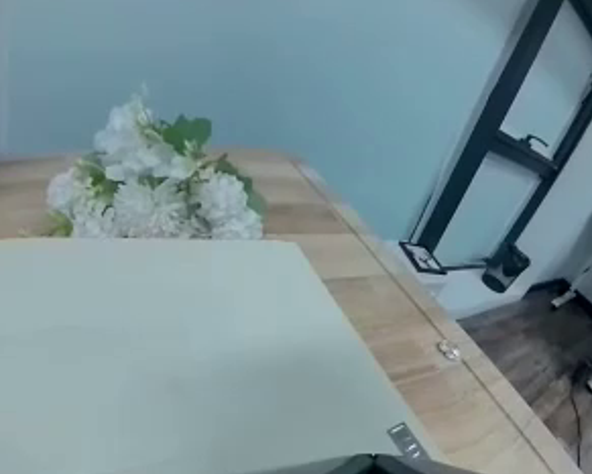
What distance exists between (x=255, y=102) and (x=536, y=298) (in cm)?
231.9

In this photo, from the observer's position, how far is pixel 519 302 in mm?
1775

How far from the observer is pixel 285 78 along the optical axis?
87.8cm

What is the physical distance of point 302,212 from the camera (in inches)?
15.41

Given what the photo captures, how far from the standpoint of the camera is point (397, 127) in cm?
109.2

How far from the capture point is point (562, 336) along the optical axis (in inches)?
59.75

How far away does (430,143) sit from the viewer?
1180 millimetres

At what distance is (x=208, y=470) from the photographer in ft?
0.26

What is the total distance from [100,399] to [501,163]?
69.71 inches

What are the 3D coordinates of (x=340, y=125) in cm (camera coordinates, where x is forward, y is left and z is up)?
(101.5, -13.6, 37.2)

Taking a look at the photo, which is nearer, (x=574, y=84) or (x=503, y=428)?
(x=503, y=428)

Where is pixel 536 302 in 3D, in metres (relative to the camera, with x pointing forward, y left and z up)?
(1.822, -1.790, -0.425)

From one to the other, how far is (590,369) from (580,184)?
119.7 centimetres

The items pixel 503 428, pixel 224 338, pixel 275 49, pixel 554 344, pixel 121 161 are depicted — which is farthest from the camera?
pixel 554 344

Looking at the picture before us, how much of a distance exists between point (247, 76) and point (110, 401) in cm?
89.6

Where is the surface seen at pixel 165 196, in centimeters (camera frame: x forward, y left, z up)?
(24.6, 10.1, 3.3)

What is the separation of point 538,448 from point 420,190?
4.187 feet

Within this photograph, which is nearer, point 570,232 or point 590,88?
point 590,88

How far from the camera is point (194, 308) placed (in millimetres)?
138

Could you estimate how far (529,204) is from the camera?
1675mm

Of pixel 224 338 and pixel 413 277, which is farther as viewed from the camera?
pixel 413 277

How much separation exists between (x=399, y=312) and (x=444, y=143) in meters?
1.18

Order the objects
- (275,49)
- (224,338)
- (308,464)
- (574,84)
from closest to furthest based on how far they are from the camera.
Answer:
(308,464) < (224,338) < (275,49) < (574,84)
